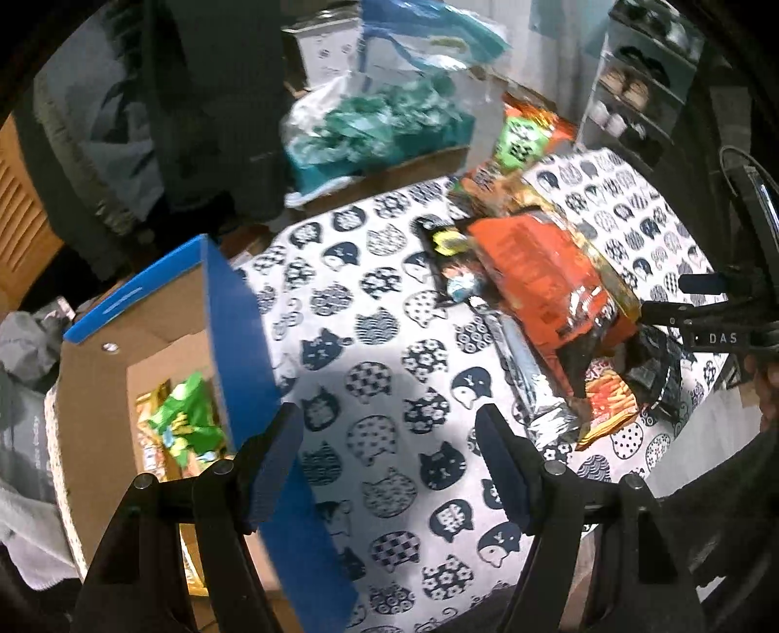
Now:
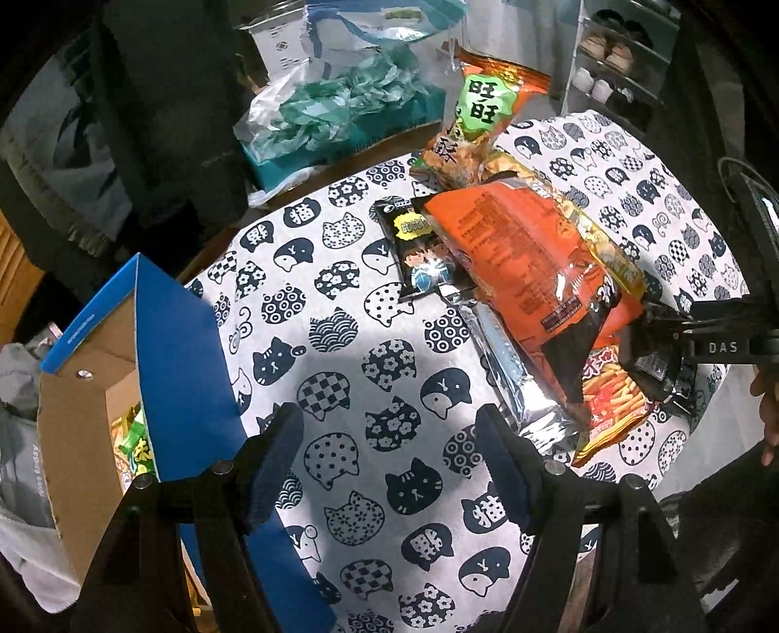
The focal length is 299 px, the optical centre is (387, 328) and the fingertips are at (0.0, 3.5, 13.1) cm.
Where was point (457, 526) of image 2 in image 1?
[477, 503]
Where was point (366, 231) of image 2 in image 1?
[408, 243]
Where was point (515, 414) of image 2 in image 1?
[528, 407]
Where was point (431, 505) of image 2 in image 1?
[456, 482]
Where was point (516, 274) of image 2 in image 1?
[539, 291]
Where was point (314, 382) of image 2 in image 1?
[359, 370]
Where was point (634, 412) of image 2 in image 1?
[626, 410]
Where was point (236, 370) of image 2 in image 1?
[281, 355]
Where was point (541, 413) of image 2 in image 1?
[549, 408]
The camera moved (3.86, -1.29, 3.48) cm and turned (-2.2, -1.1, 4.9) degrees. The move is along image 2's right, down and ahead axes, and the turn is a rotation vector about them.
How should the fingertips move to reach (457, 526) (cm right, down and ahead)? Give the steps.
In image 1: (477, 503)
Lens distortion: too large to triangulate
Depth ≈ 17.0 cm
Right of the camera ≈ 4.9 cm
Down from the camera ≈ 13.7 cm
From the fingertips = (right, down, depth) - fingertips = (4.9, 13.7, 17.0) - (0.0, 3.5, 13.1) = (4.9, 10.2, 3.9) cm
Between the fingers? no
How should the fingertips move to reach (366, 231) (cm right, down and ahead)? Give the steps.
In image 1: (408, 243)
Lens distortion: small
Without the rotation = (408, 243) rotated by (2.2, 1.1, -4.9) degrees = (406, 229)
Shift in x = 406 - 366 = 40 px
Pixels from centre = 406 - 387 = 19 px
Depth = (focal length * move right - pixels from centre * move ahead) / shift = (299 * 3.86 - 19 * 3.48) / 40 = (1154.14 - 66.12) / 40 = 1088.02 / 40 = 27.2 cm
Right of the camera ≈ -1.9 cm
Down from the camera ≈ -9.2 cm
From the fingertips = (right, down, depth) - fingertips = (-1.9, -9.2, 27.2) - (0.0, 3.5, 13.1) = (-1.9, -12.7, 14.1) cm
Between the fingers? no
